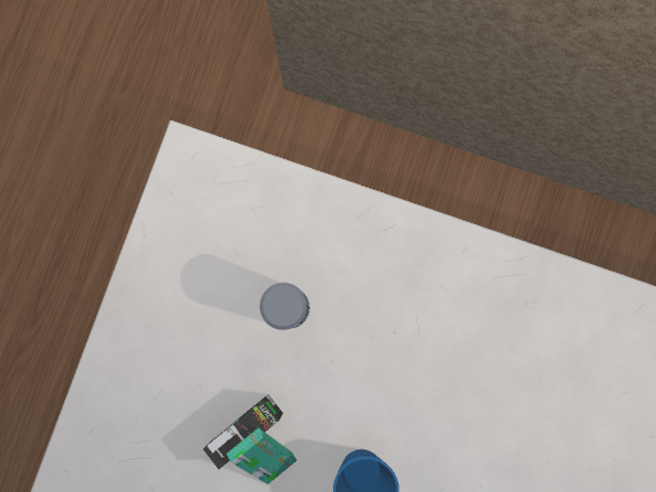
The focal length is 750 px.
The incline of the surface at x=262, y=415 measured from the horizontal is 0 degrees.
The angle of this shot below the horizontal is 84 degrees.
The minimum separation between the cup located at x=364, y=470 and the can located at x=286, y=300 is 16 cm.
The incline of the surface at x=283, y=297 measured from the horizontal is 0 degrees.
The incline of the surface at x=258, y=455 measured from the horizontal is 58 degrees.
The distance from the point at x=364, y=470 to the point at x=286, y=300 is 26 cm.
